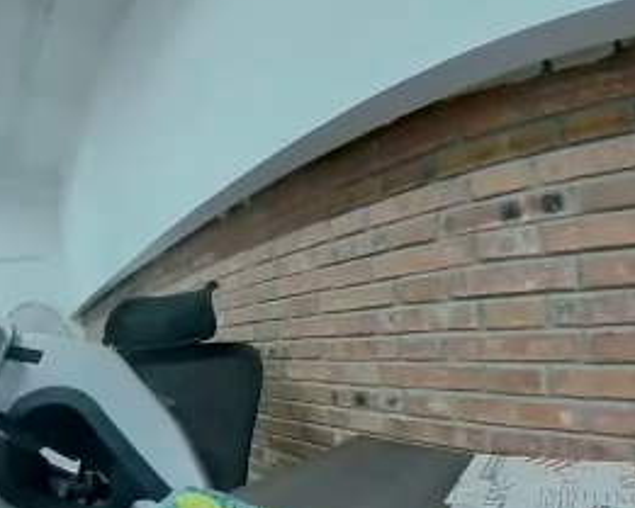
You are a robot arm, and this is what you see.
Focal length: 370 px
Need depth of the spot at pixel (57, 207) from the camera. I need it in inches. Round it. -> about 141in
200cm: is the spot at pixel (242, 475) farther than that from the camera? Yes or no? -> no
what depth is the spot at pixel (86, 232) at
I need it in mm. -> about 2590mm
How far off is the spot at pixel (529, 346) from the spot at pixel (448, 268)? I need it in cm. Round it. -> about 21cm
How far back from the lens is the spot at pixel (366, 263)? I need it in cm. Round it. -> about 83cm
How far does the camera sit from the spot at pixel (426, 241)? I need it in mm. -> about 716mm
